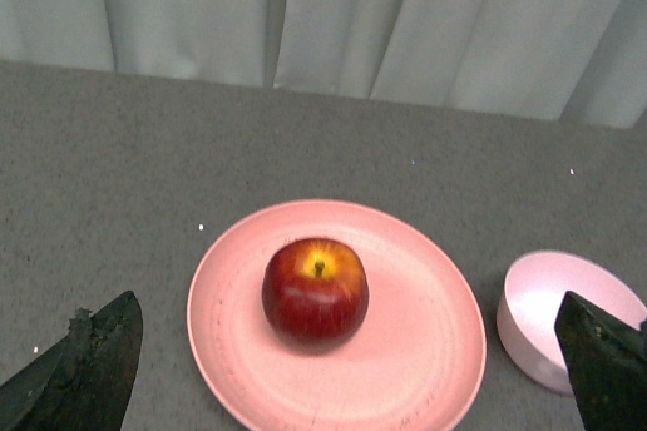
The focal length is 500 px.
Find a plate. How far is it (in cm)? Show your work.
Pixel: (399, 372)
Edge pixels: (200, 264), (473, 401)
Span in pixels = √((473 - 200)² + (401 - 264)²) = 305 px
Actual span ≈ 22.4 cm
Depth = focal length × actual span / span in pixels = 500 × 22.4 / 305 = 36.7 cm
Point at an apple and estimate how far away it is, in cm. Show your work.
Pixel: (315, 288)
Edge pixels: (315, 238), (315, 346)
Span in pixels = 346 - 238 = 108 px
Actual span ≈ 7.6 cm
Depth = focal length × actual span / span in pixels = 500 × 7.6 / 108 = 35.2 cm
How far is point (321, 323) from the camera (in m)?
0.33
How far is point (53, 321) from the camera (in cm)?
37.6
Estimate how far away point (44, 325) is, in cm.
37.3
